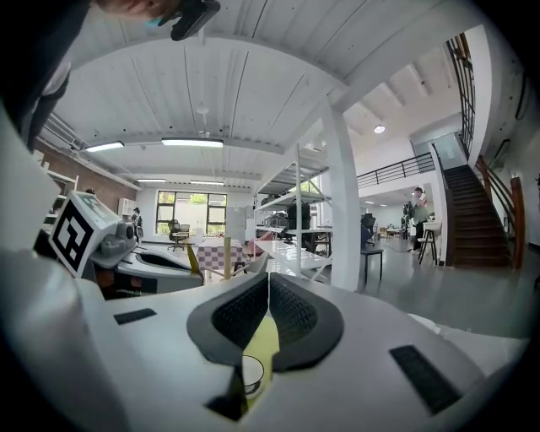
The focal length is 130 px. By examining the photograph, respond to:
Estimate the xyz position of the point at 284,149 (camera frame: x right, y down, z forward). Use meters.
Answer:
(0.294, -1.415, 2.724)

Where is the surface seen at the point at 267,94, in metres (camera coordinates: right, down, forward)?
(-0.056, -1.678, 1.448)

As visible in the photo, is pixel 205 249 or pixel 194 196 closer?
pixel 205 249

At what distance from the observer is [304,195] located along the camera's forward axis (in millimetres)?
1455

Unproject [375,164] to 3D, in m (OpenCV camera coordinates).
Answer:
(5.425, -2.519, 5.406)

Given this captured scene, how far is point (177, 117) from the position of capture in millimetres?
1626

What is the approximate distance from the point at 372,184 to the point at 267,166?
5.79 metres

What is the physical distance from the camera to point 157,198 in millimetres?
4283

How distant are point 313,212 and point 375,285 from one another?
131.6cm

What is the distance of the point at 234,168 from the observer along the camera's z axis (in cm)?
393.4

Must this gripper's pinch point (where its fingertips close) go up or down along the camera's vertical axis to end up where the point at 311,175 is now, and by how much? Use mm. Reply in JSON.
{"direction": "up", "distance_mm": 636}

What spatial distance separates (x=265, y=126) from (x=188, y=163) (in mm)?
2651

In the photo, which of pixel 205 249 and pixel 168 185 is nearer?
pixel 205 249

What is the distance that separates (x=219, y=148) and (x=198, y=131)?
2.354ft

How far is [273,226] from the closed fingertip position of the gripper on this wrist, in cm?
207.6

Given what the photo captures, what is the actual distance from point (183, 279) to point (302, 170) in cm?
188.5

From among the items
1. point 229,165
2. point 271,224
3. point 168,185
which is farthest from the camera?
point 168,185

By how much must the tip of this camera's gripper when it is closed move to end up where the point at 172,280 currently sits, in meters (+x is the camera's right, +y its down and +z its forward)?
(-0.103, 0.023, 0.004)

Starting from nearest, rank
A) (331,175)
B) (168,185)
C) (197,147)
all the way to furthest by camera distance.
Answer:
(331,175) → (197,147) → (168,185)

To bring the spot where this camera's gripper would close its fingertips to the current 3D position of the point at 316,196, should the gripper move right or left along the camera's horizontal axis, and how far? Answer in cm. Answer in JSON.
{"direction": "right", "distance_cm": 56.4}

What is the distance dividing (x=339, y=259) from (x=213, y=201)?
4829 mm

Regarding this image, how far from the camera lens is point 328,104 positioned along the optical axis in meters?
1.34

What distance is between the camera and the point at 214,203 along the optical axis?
487.2 cm

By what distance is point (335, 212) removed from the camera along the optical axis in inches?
53.46

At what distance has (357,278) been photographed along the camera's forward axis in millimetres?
1244

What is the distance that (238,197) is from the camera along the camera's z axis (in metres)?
5.09

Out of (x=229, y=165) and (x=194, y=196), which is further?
(x=194, y=196)
